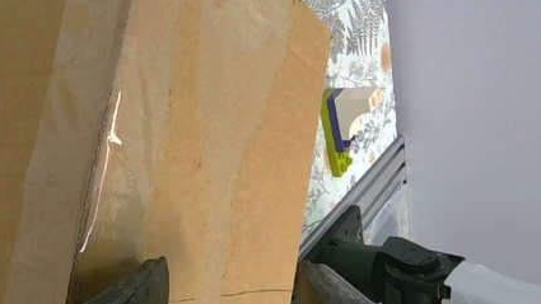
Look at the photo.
(1) Sideways move to line up with the box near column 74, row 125, please.
[A] left 4 cm
[B] right 4 cm
Solution: [A] left 4 cm
